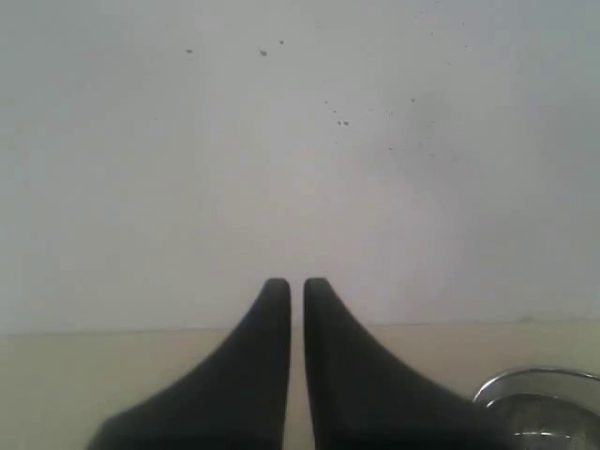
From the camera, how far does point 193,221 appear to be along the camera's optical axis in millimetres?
643

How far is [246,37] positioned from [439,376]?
49.9 centimetres

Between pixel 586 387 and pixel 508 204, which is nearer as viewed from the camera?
pixel 586 387

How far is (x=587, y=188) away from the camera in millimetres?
650

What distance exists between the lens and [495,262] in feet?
2.28

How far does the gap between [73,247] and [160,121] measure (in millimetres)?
221

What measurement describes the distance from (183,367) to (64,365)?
0.16 metres

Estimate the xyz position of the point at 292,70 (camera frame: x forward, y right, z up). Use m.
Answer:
(0.584, -0.008, 0.169)

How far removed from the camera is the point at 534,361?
0.64m

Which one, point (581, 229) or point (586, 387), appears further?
point (581, 229)

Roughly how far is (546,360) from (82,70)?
2.354ft

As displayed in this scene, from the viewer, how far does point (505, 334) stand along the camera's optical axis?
698 mm

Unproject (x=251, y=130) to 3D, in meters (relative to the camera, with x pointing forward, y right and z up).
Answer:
(0.604, -0.061, 0.096)

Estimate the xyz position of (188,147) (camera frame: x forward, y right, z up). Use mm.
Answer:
(607, -144, 74)

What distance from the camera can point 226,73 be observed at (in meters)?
0.58

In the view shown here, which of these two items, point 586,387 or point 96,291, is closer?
point 586,387

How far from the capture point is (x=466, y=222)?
0.67 metres

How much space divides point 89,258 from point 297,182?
1.025ft

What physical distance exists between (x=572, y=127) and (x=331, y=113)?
12.72 inches

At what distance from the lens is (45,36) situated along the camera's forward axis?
22.10 inches

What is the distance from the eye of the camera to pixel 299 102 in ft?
1.96
